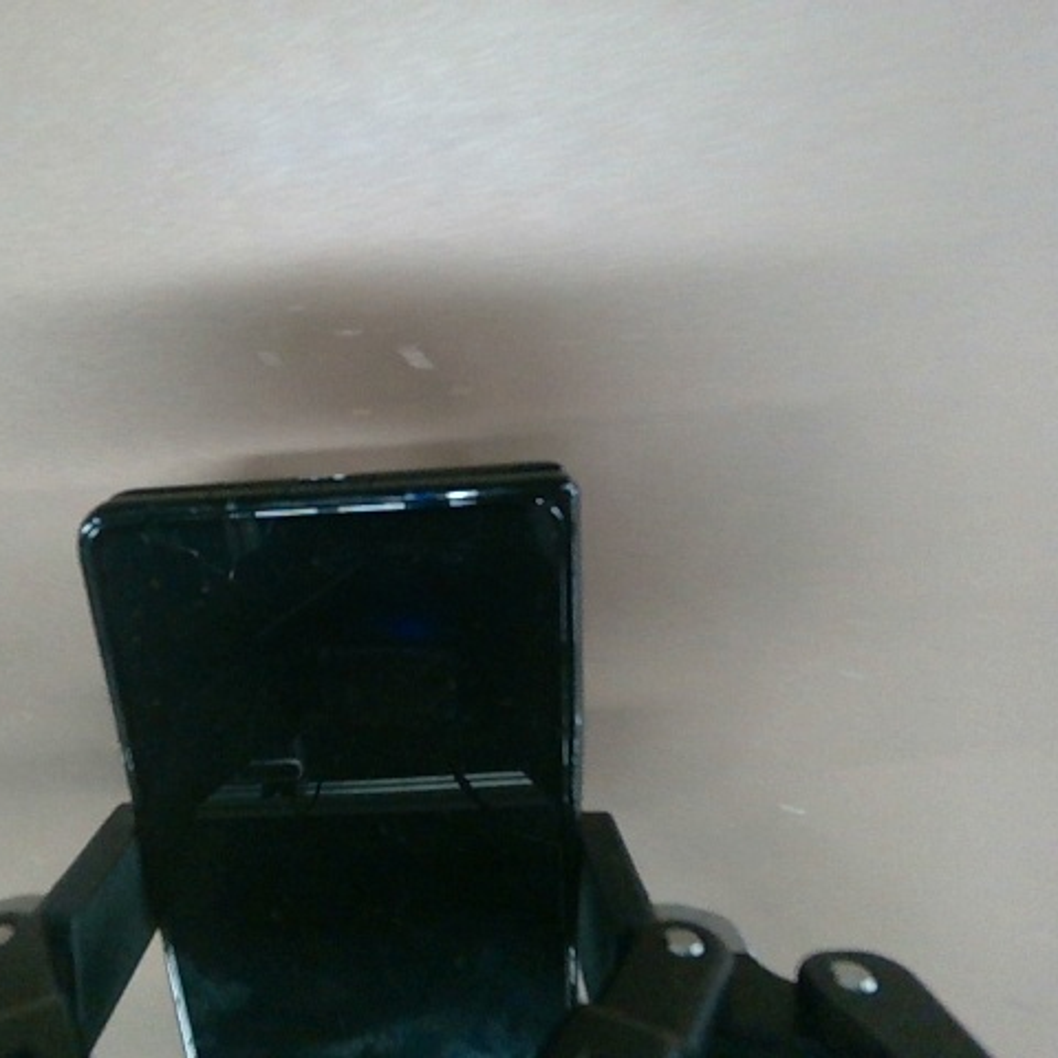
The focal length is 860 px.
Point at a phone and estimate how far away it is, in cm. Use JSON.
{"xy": [342, 673], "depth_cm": 13.0}
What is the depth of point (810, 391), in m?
0.168
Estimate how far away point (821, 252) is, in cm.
15.9
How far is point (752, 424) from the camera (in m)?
0.170
